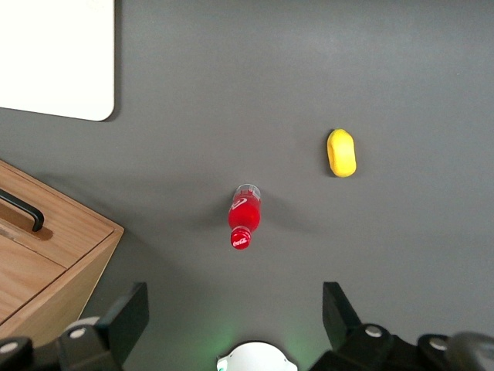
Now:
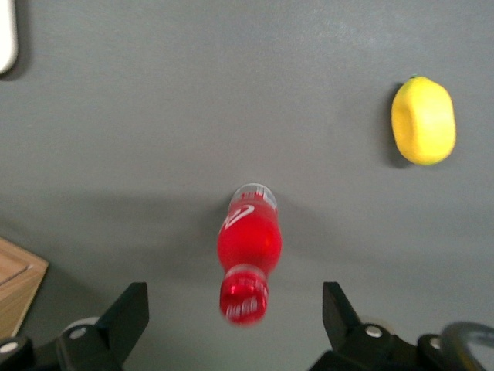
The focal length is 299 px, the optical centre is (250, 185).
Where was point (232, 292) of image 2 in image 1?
[236, 235]
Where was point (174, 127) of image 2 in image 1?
[202, 151]
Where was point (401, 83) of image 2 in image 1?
[332, 129]
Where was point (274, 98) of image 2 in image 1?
[260, 136]
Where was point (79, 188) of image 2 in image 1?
[145, 185]
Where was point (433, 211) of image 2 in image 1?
[353, 202]
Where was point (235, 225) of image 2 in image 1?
[236, 208]
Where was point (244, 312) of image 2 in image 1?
[240, 243]
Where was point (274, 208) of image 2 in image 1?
[258, 199]
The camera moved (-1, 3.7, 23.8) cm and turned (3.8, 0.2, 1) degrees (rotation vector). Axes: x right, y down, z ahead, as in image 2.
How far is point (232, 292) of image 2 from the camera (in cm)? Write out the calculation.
In image 1: (236, 235)
Lens distortion: small
Corrected for the turn = (236, 235) rotated by (-3.8, -0.2, -1) degrees = (236, 256)
Shift in y = 256 - 292 = -36 px
Pixels from centre = 256 - 185 = 71 px
Depth = (focal length * move down - pixels from centre * move ahead) / shift = (299 * 3.7 - 71 * 23.8) / (-36) = (1106.3 - 1689.8) / (-36) = -583.5 / (-36) = 16.2 cm
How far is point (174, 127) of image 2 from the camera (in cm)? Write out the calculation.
In image 1: (202, 151)
Lens distortion: small
Corrected for the turn = (202, 151) rotated by (-3.8, -0.2, -1) degrees = (201, 172)
Shift in y = 172 - 127 = 45 px
Pixels from centre = 172 - 185 = -13 px
Depth = (focal length * move down - pixels from centre * move ahead) / shift = (299 * 3.7 - (-13) * 23.8) / 45 = (1106.3 - (-309.4)) / 45 = 1415.7 / 45 = 31.5 cm
